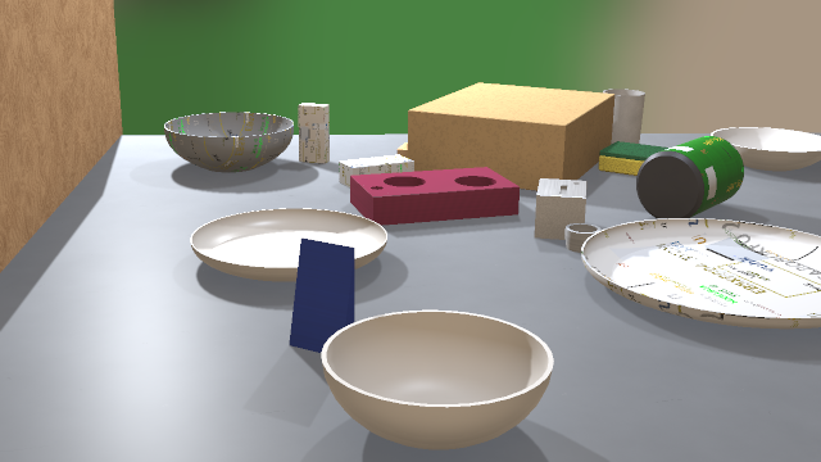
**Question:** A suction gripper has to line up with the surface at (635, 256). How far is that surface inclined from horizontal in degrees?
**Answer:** 2

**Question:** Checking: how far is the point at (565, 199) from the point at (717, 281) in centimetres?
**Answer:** 16.9

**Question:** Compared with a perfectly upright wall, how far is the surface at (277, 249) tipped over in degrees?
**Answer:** 90

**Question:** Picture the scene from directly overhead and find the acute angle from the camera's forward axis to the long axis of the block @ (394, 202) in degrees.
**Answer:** 72

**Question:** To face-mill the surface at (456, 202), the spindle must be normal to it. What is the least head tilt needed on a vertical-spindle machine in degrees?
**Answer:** 90

